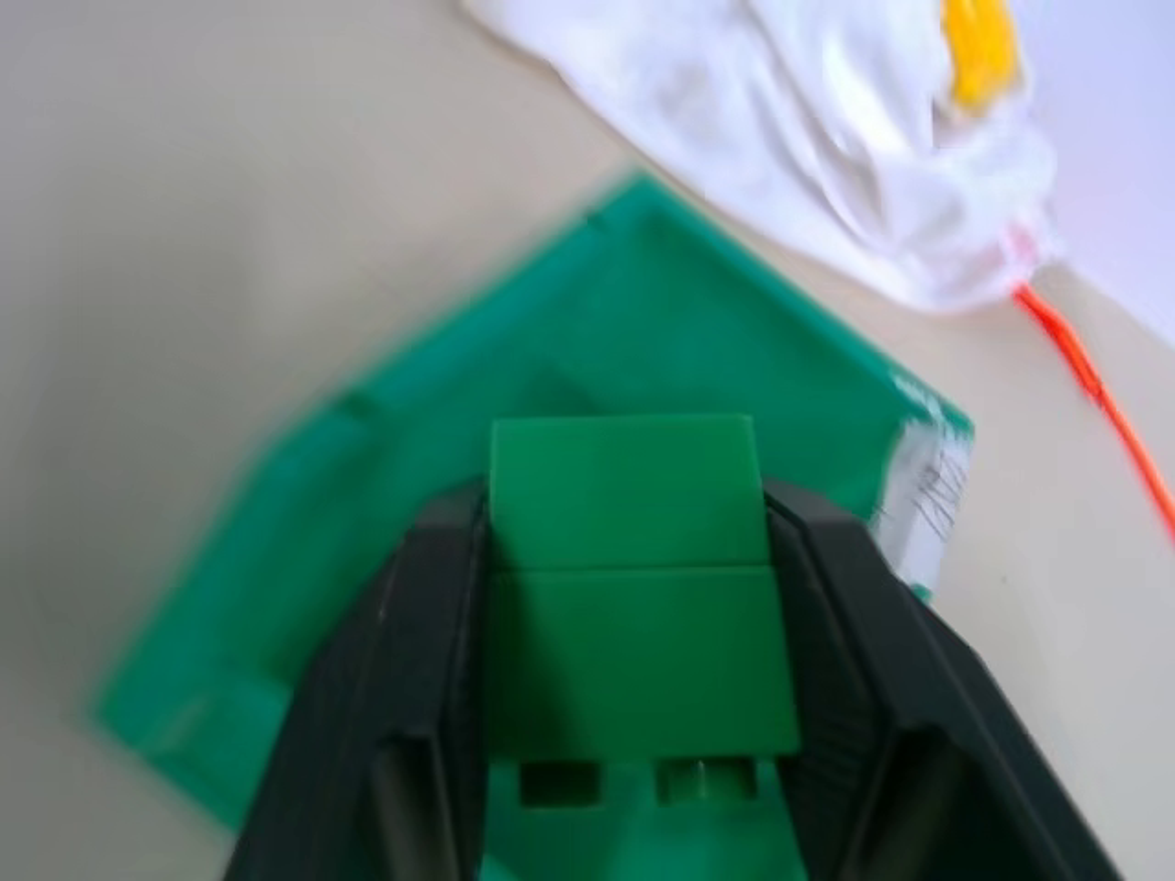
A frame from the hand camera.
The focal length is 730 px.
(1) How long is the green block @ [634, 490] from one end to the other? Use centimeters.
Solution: 3.1 cm.
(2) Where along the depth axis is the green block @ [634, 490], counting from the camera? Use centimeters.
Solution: 8.4 cm.
